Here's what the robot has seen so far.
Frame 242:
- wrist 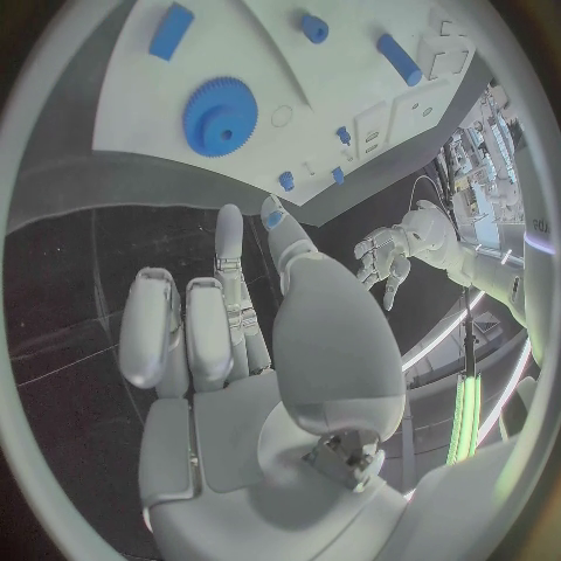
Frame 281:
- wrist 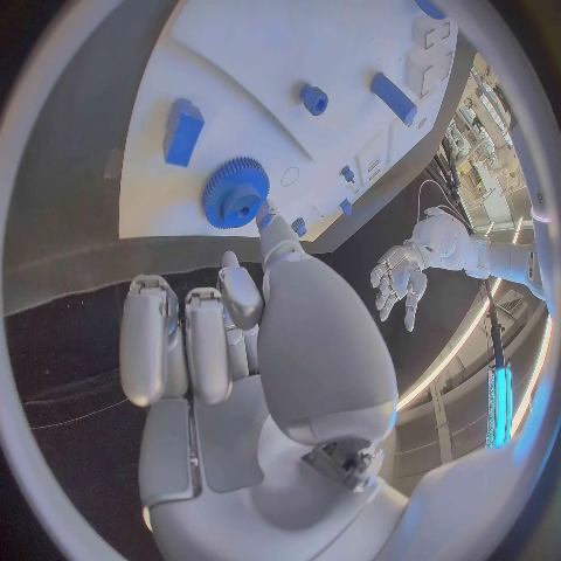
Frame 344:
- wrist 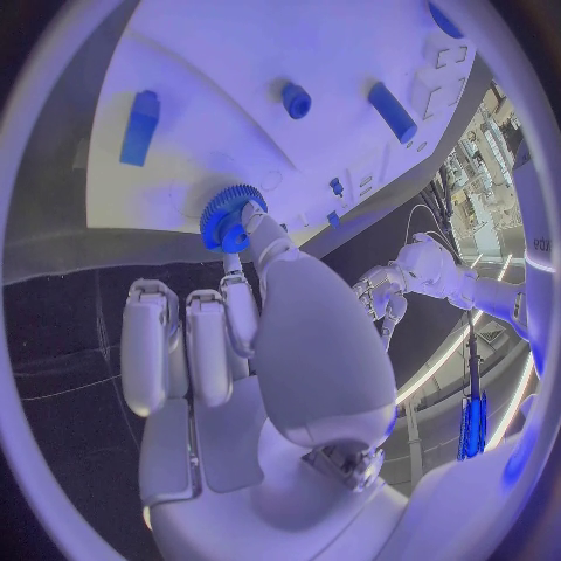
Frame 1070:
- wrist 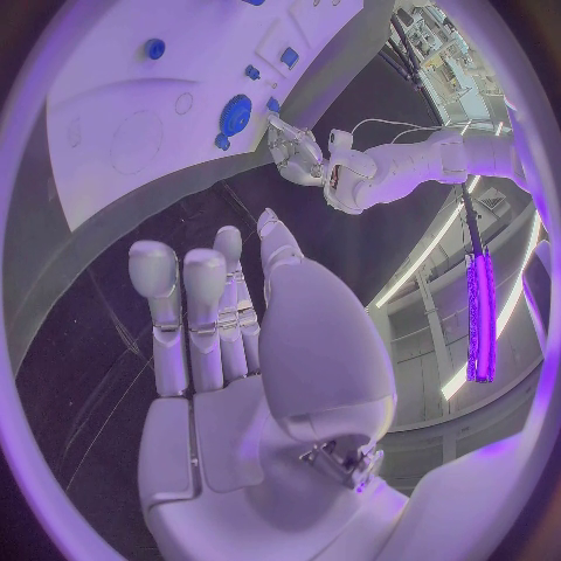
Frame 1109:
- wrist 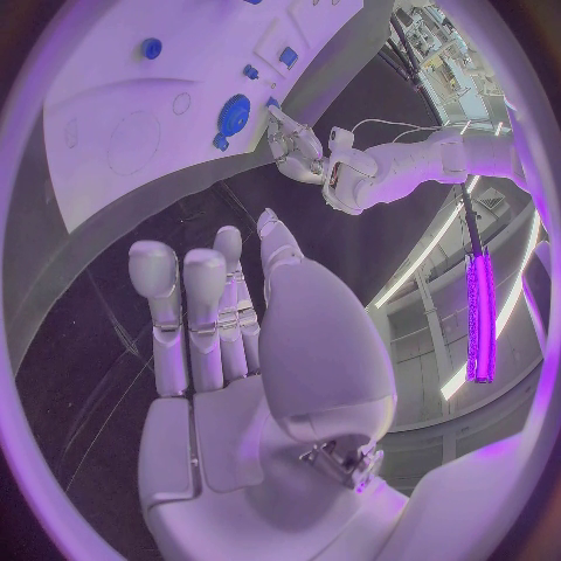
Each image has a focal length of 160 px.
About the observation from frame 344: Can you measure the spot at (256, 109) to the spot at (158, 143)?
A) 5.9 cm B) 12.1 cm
A
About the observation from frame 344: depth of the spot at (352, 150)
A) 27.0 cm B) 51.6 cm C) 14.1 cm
C
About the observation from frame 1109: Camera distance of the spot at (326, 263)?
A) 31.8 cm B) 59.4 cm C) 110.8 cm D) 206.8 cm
C
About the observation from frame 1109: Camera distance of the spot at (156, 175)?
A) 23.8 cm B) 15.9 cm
B
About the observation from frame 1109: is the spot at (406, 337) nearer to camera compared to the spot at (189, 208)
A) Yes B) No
B
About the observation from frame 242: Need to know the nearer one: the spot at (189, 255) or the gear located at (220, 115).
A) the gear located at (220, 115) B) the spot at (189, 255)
A
